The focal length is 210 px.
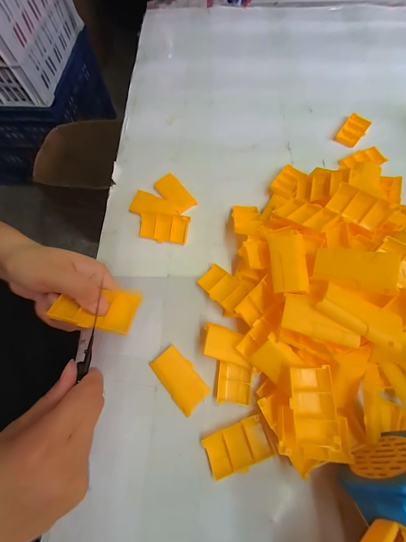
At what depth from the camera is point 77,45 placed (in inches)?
40.66

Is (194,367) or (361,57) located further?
(361,57)

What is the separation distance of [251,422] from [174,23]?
0.84 m

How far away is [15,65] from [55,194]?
45.5 cm

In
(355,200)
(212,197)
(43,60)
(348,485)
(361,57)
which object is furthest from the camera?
(43,60)

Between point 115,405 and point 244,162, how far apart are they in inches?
14.73

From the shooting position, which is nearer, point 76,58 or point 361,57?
point 361,57

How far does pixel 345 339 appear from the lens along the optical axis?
18.1cm

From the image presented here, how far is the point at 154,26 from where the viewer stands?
52.2cm

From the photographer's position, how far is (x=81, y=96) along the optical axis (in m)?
1.03

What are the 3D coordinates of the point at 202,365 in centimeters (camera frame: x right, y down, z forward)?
(-0.1, 10.5, 24.0)

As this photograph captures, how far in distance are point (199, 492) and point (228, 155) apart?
0.43m

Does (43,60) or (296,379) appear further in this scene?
(43,60)

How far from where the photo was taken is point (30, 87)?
782 mm

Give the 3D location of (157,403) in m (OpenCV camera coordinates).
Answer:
(-0.047, 0.139, 0.225)

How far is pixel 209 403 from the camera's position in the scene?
8.99 inches

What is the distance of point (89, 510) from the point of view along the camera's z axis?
0.20 metres

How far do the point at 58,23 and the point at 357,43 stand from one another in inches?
45.40

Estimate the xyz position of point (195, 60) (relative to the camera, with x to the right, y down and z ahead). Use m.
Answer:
(-0.016, -0.449, 0.458)

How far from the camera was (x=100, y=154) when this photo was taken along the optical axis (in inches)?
34.68

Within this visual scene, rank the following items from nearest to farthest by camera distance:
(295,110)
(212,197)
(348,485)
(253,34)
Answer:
1. (348,485)
2. (212,197)
3. (295,110)
4. (253,34)

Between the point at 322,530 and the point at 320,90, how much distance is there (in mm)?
616

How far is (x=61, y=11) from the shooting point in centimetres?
90.6
